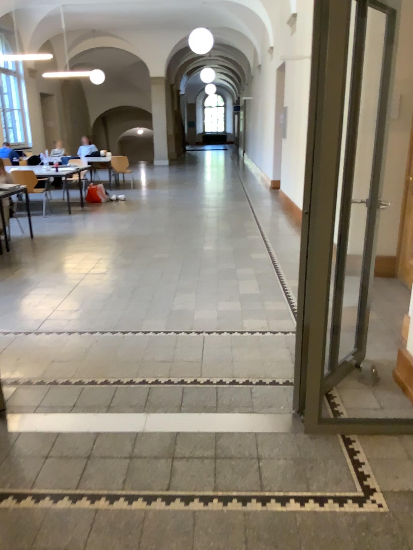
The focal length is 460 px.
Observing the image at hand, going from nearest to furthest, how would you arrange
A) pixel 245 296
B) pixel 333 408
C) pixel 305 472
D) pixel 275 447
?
pixel 305 472
pixel 275 447
pixel 333 408
pixel 245 296

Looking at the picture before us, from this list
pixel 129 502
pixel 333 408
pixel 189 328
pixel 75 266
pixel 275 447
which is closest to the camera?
pixel 129 502

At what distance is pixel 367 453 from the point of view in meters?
2.15

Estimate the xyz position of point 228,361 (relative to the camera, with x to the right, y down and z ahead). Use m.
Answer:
(0.15, 0.61, 3.03)

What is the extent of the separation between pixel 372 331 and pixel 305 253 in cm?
94

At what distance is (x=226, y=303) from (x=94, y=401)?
1.70 metres

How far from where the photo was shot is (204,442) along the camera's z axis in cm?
224

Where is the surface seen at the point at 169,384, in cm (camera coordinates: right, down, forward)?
(-22, 70, 275)

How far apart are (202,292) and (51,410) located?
2013 mm

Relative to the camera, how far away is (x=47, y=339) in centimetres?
336

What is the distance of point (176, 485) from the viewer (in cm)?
197

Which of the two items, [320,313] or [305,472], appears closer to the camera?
[305,472]

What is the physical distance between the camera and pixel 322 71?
1.92m

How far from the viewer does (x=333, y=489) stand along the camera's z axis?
1.94 metres

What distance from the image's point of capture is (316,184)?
2.03 metres

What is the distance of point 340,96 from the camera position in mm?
1904

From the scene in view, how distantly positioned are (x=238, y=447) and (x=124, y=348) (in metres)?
1.29

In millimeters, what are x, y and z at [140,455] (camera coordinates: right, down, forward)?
(-312, 886, 2160)

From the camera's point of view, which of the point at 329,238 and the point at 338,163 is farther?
the point at 329,238

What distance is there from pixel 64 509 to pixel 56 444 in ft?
1.41

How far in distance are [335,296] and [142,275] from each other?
2819 mm

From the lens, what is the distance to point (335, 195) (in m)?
2.00

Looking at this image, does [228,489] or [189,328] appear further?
[189,328]
